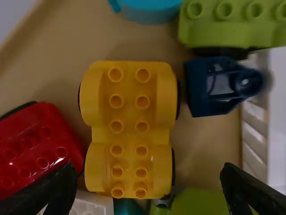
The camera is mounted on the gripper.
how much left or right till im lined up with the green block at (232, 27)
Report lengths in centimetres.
Should be 4.8 centimetres to the right.
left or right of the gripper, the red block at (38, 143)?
Easy: left.
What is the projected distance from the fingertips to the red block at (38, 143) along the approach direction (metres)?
That'd be 0.026 metres.
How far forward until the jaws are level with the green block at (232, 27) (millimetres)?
It's 39 millimetres.
